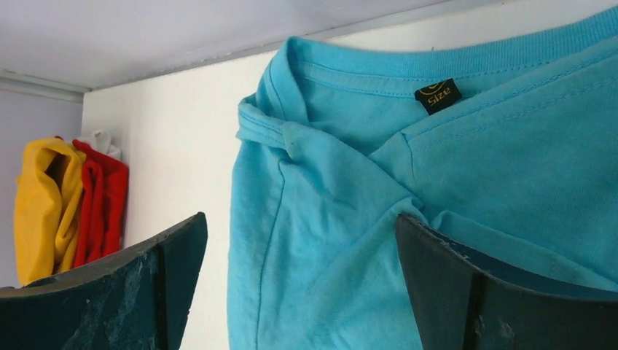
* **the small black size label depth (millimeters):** 137
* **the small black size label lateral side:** right
